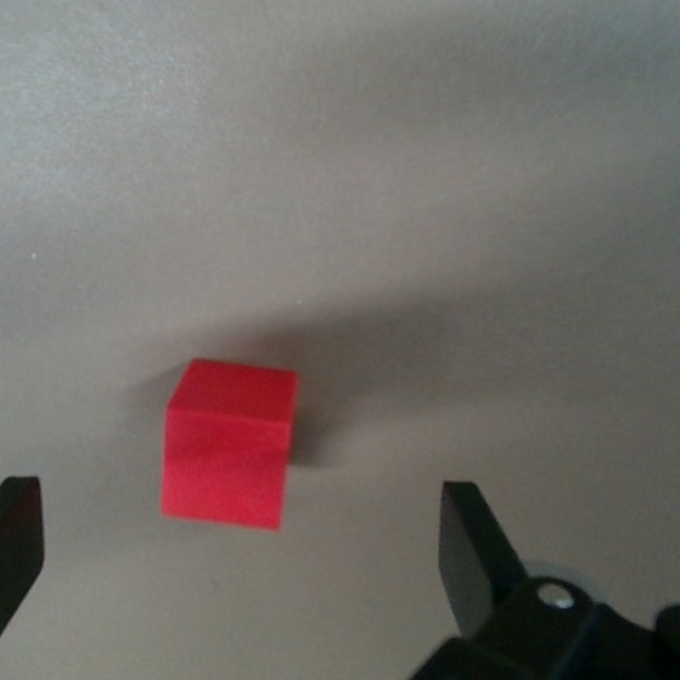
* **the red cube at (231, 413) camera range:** 19.5 centimeters
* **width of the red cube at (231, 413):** 3.6 centimeters
